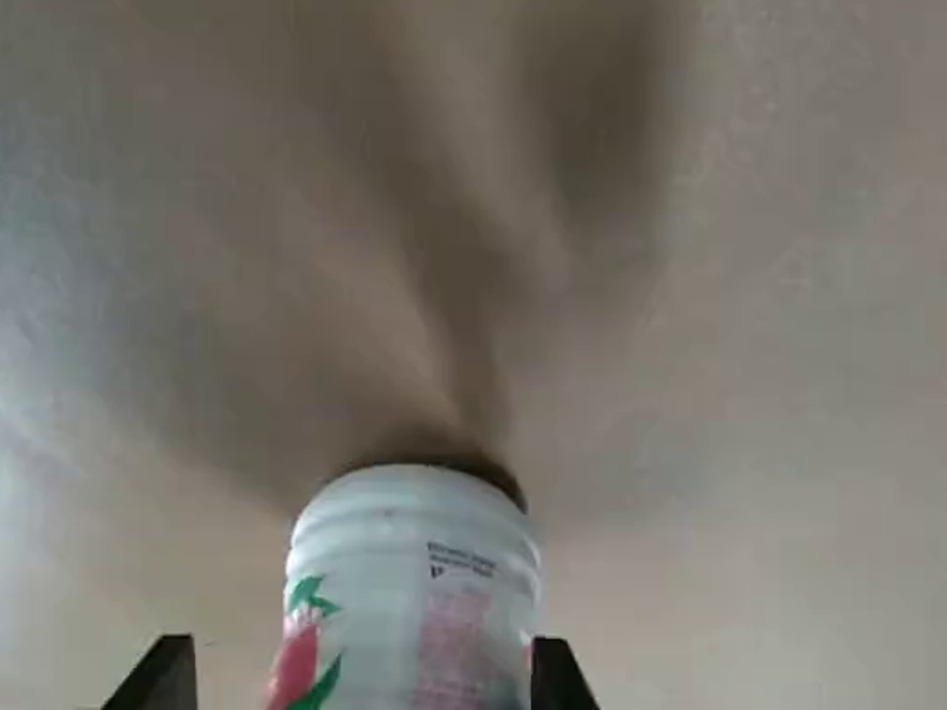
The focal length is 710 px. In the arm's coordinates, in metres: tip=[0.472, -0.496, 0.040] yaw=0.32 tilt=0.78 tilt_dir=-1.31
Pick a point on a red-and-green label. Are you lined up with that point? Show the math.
Red-and-green label: at (411, 639)
Where the gripper would land if it went straight down: (382, 483)
Error right in the picture ≈ 0.010 m
Error up in the picture ≈ 0.018 m, after correcting for the viewing angle (in raw pixels, the point is below the landing spot)
Picture right, in the arm's axes = (cos(yaw), sin(yaw)) = (cos(0.32), sin(0.32)) = (0.949, 0.315)
Picture up, in the arm's axes = (-sin(yaw), cos(yaw)) = (-0.315, 0.949)
Move = error right × picture right + error up × picture up = 0.010 × (0.949, 0.315) + 0.018 × (-0.315, 0.949) = (0.004, 0.020) m
Target = tip + move = (0.472, -0.496) + (0.004, 0.020) = (0.476, -0.476) m
Distance to move = √(0.004² + 0.020²) = 0.02040 m
Lined up (within 0.02 m)? 0.02040 ≥ 0.02, so no
